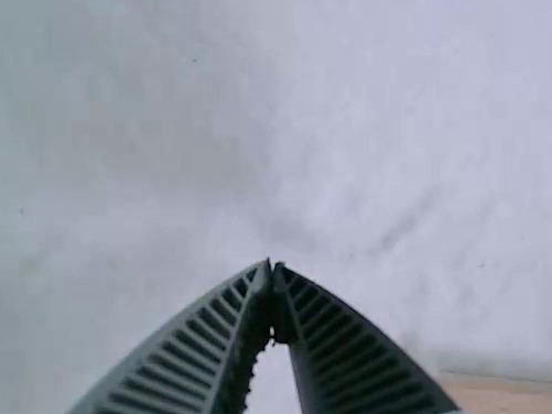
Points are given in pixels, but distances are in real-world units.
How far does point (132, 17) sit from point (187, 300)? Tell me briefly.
Looks like 3.2 inches.
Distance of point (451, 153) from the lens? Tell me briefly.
5.8 inches, roughly.
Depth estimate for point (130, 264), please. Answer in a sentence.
Its depth is about 5.8 inches.
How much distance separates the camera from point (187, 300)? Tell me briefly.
Roughly 5.9 inches.
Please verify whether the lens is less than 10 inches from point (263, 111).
Yep.
